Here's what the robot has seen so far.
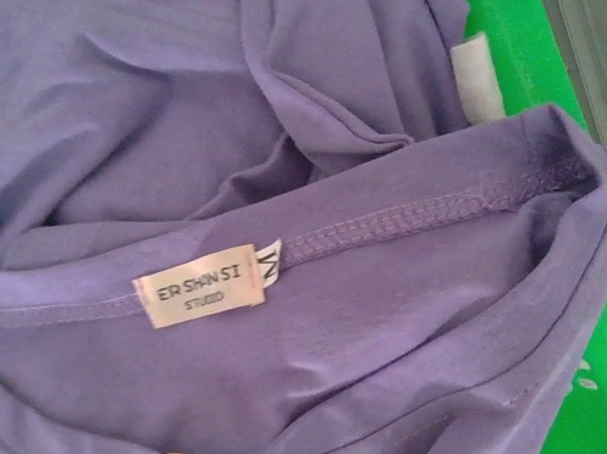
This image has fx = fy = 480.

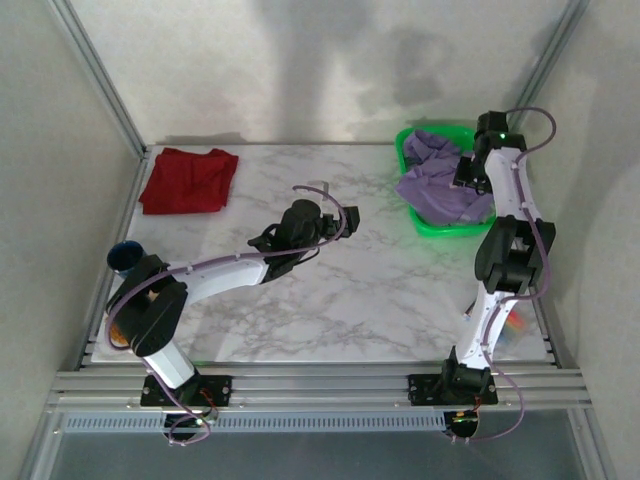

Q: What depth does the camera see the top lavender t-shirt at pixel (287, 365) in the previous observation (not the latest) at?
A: 13.3 cm
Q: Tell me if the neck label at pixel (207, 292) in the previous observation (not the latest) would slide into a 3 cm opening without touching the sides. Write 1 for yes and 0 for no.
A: 1
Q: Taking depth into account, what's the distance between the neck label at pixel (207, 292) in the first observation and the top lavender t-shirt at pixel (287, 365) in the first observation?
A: 3.1 cm
